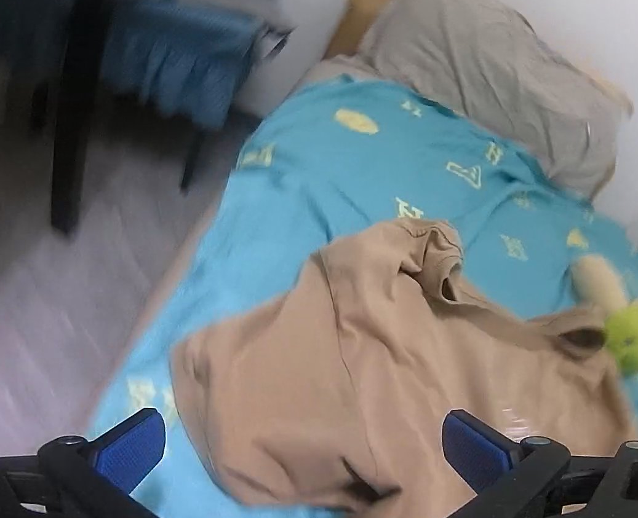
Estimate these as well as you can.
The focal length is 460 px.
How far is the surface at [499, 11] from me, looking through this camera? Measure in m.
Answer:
0.899 metres, roughly.
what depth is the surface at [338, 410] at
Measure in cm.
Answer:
I'd say 27.2 centimetres.
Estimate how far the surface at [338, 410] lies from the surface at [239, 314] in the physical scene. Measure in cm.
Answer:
Roughly 8.9 centimetres in a straight line.
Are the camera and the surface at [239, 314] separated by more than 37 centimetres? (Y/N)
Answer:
N
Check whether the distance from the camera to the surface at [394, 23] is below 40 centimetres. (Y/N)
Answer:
N
